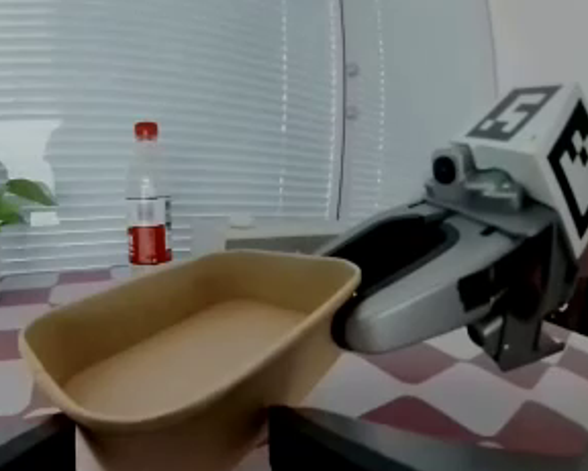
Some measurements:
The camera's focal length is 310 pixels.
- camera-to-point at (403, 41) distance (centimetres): 92.7
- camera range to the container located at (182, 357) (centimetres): 12.5
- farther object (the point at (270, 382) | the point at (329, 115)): point at (329, 115)
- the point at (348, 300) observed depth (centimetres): 15.0
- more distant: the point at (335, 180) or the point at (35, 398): point at (335, 180)
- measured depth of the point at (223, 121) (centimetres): 58.2
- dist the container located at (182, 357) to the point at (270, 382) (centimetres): 5.2
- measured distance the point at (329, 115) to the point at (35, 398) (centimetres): 77.5
